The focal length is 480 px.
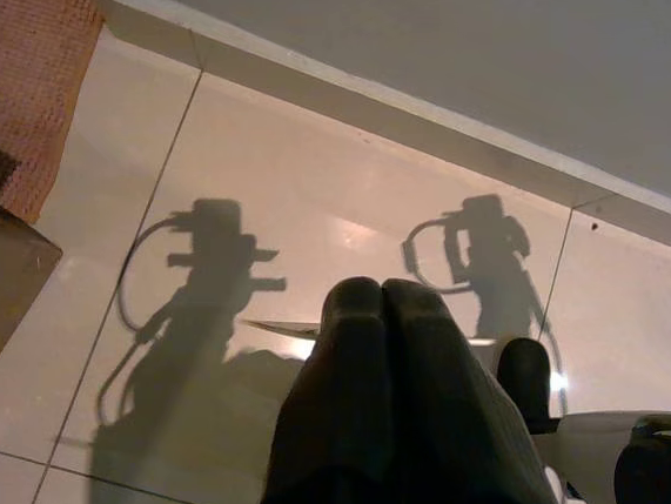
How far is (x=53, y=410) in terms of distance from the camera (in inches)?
23.56

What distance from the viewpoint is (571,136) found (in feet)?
1.797

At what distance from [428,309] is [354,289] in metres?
0.018

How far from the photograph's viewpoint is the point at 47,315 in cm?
60.7

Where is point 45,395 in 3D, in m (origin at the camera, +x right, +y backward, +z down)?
(-0.365, -0.599, 0.181)

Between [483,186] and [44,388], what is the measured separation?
2.128 ft

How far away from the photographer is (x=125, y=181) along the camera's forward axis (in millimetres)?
631

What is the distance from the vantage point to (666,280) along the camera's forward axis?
2.358 ft

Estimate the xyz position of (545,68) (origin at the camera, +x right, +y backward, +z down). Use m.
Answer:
(0.199, -0.443, -0.173)

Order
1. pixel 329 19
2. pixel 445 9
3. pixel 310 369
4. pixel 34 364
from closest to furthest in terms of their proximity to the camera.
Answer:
pixel 310 369 → pixel 445 9 → pixel 329 19 → pixel 34 364

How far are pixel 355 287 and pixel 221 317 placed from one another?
565 mm

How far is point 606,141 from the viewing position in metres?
0.532

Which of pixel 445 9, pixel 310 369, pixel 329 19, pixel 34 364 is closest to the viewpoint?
pixel 310 369

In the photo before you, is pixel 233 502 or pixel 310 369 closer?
pixel 310 369

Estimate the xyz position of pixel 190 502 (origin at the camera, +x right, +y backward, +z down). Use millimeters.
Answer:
(-186, -608, 323)

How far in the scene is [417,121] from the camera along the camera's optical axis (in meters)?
0.601

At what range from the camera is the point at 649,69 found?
0.399 m

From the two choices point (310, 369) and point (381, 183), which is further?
point (381, 183)

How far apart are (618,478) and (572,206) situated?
44.0 cm

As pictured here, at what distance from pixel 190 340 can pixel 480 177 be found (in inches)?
18.28

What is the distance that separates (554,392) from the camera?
68.3cm

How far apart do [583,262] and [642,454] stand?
1.352 feet

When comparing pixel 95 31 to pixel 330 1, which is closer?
pixel 330 1
